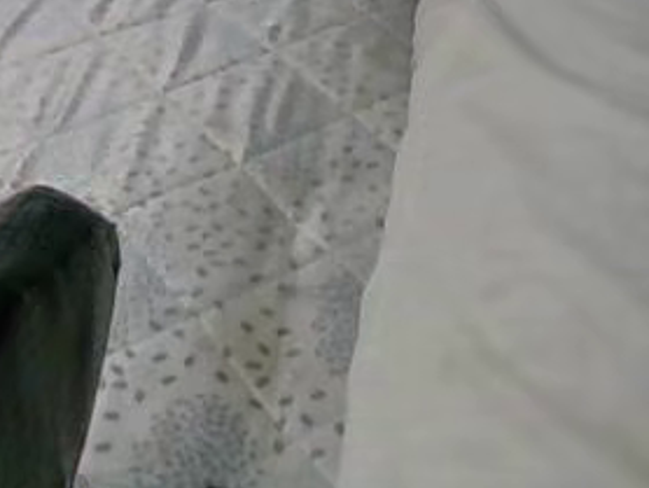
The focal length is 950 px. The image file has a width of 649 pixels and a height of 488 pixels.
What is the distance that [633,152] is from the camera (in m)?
0.40

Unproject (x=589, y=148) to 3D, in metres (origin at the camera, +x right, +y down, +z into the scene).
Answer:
(0.117, -0.042, 0.414)

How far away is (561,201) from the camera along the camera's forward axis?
0.40m

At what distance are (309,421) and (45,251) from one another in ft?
1.43

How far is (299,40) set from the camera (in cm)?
76.3

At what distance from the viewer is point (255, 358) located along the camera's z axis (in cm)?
54.2

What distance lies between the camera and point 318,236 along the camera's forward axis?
61.0 centimetres

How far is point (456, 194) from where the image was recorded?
434 millimetres

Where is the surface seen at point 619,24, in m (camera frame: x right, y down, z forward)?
(0.153, -0.113, 0.483)

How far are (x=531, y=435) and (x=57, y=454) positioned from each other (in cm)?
26.6

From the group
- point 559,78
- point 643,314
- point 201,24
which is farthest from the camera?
point 201,24

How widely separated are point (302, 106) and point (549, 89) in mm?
282

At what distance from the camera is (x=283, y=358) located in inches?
21.35

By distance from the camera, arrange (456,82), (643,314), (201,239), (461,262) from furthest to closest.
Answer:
(201,239) > (456,82) > (461,262) > (643,314)

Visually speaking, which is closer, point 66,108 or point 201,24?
point 66,108

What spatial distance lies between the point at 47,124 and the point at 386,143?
243 mm

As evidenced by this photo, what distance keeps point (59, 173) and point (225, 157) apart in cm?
11.2

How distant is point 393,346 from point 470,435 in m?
0.07

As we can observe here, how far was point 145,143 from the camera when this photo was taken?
2.206ft

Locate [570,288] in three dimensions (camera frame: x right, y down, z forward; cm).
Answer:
(9.4, 1.7, 36.3)

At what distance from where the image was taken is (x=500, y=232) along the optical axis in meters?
0.40

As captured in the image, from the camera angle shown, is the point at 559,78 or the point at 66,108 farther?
the point at 66,108

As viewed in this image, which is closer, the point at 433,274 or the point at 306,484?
the point at 433,274
